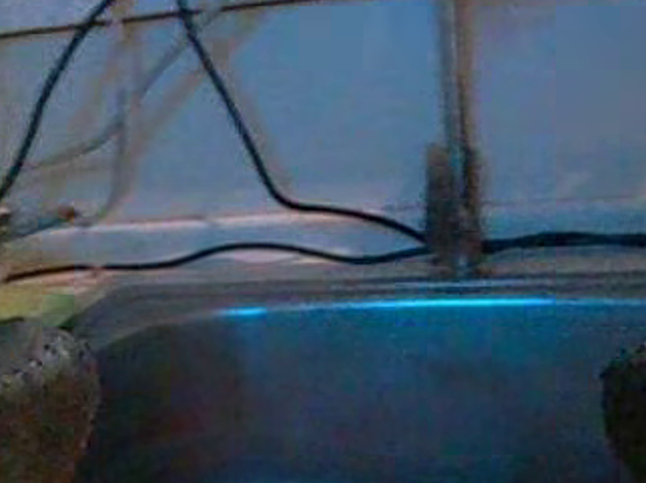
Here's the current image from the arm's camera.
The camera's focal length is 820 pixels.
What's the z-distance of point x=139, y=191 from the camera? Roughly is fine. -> Approximately 26 inches.
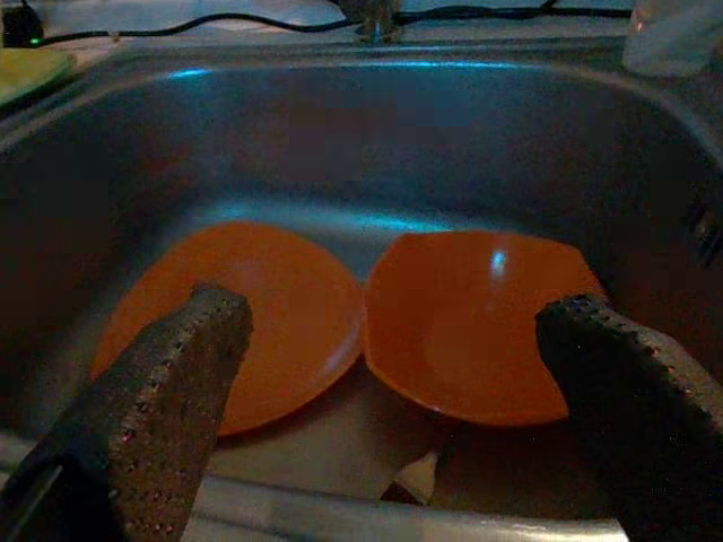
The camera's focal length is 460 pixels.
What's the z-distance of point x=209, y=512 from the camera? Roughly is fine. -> Approximately 5 inches.
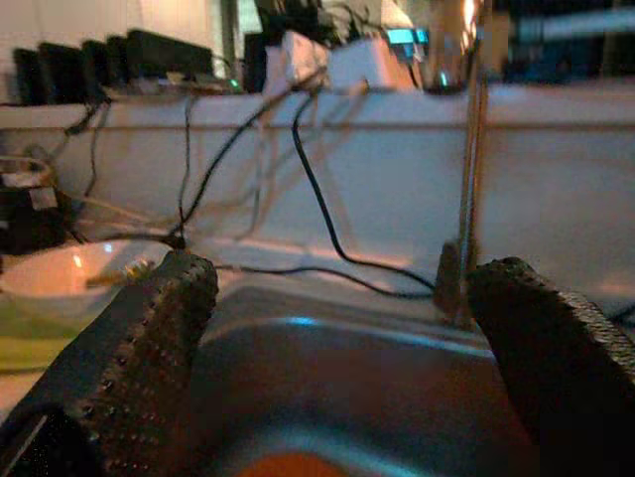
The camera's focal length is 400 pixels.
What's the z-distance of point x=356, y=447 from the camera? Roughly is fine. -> Approximately 17 inches.
